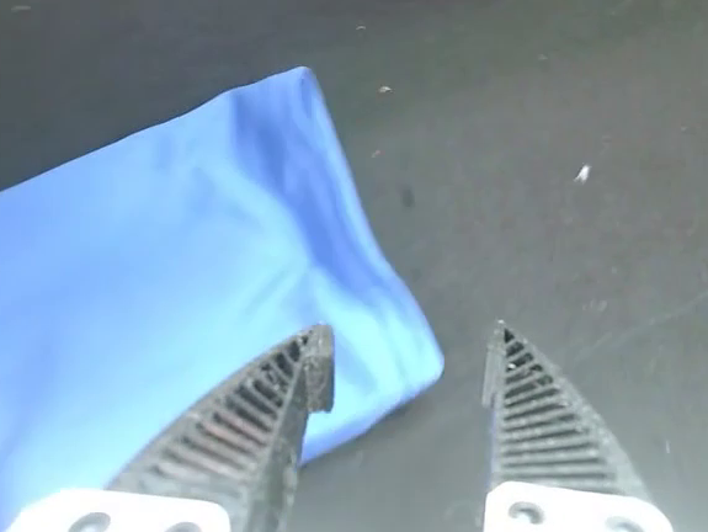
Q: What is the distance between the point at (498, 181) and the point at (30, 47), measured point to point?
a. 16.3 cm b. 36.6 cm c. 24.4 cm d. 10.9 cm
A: c
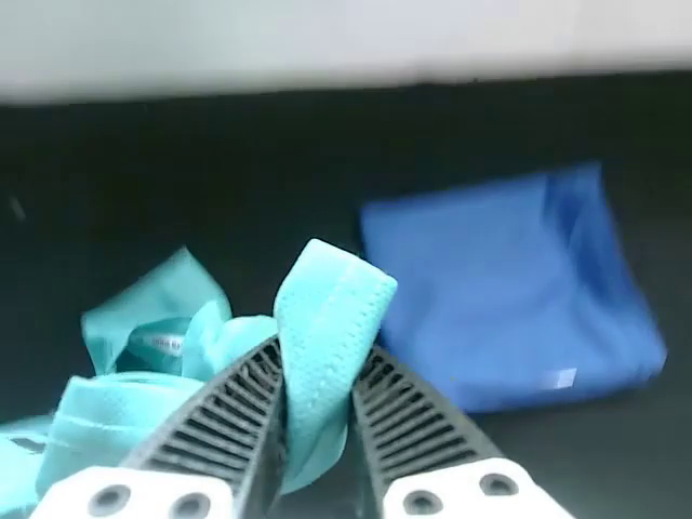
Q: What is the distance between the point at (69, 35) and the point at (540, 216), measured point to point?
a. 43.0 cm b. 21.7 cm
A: a
